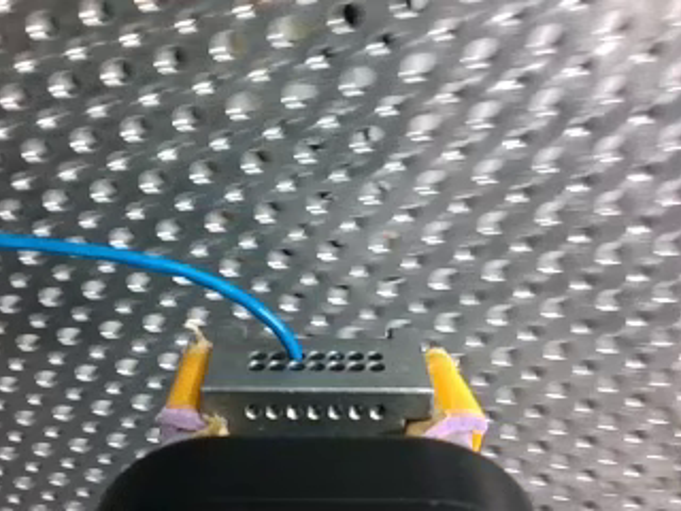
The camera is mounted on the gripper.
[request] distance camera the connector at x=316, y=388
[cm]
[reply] 11.4
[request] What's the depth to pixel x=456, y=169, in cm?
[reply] 22.9
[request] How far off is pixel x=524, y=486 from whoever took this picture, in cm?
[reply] 29.6
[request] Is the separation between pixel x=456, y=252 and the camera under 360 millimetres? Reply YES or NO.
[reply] YES
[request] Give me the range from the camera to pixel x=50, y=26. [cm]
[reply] 21.4
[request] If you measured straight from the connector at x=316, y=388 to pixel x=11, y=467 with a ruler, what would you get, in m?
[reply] 0.268
